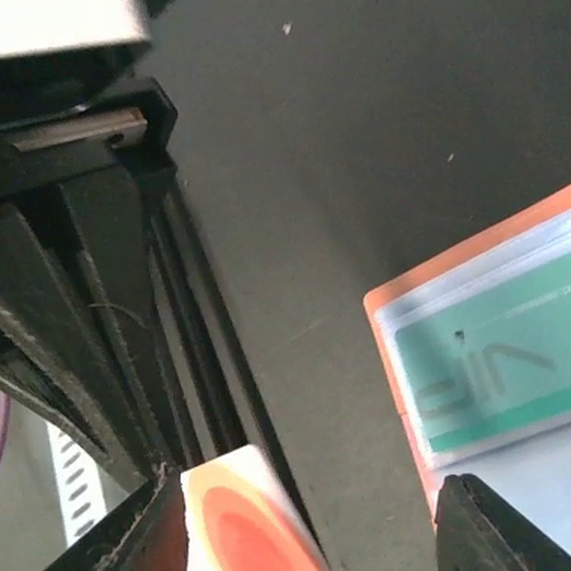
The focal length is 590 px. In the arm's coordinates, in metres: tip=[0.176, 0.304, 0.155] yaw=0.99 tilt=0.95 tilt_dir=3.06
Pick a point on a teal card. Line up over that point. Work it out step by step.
Teal card: pixel (547, 344)
Going straight down, the gripper lands at: (534, 506)
Gap right in the picture ≈ 0.012 m
Gap up in the picture ≈ 0.056 m
Picture right, in the arm's axes = (cos(yaw), sin(yaw)) = (cos(0.99), sin(0.99)) = (0.549, 0.836)
Picture up, in the arm's axes = (-sin(yaw), cos(yaw)) = (-0.836, 0.549)
Move = gap right × picture right + gap up × picture up = 0.012 × (0.549, 0.836) + 0.056 × (-0.836, 0.549) = (-0.040, 0.041) m
New position = tip + move = (0.176, 0.304) + (-0.040, 0.041) = (0.136, 0.345) m
Length of the move = √((-0.040)² + 0.041²) = 0.057 m
Lined up before the move (within 0.02 m)? 0.057 ≥ 0.02, so no
